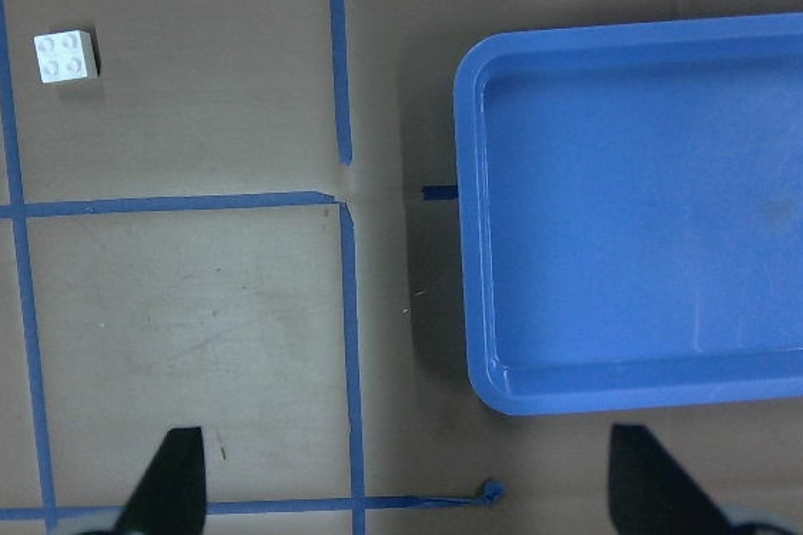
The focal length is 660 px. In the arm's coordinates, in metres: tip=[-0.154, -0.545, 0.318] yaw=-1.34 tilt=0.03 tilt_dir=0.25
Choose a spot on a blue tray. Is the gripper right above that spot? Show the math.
Blue tray: pixel (635, 157)
Spot straight below the gripper: (379, 238)
Offset right in the image ≈ 0.185 m
Offset up in the image ≈ 0.055 m
Image right, in the arm's axes = (cos(yaw), sin(yaw)) = (cos(-1.34), sin(-1.34)) = (0.229, -0.973)
Image up, in the arm's axes = (-sin(yaw), cos(yaw)) = (0.973, 0.229)
Move = offset right × image right + offset up × image up = 0.185 × (0.229, -0.973) + 0.055 × (0.973, 0.229) = (0.096, -0.167) m
New position = tip + move = (-0.154, -0.545) + (0.096, -0.167) = (-0.058, -0.712) m
Distance to move = √(0.096² + (-0.167)²) = 0.193 m
Lined up (within 0.02 m)? 0.193 ≥ 0.02, so no
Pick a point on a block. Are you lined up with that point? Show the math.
Block: pixel (64, 53)
Spot straight below the gripper: (379, 238)
Offset right in the image ≈ -0.217 m
Offset up in the image ≈ 0.136 m
Image right, in the arm's axes = (cos(yaw), sin(yaw)) = (cos(-1.34), sin(-1.34)) = (0.229, -0.973)
Image up, in the arm's axes = (-sin(yaw), cos(yaw)) = (0.973, 0.229)
Move = offset right × image right + offset up × image up = -0.217 × (0.229, -0.973) + 0.136 × (0.973, 0.229) = (0.083, 0.242) m
New position = tip + move = (-0.154, -0.545) + (0.083, 0.242) = (-0.071, -0.303) m
Distance to move = √(0.083² + 0.242²) = 0.256 m
Lined up (within 0.02 m)? 0.256 ≥ 0.02, so no
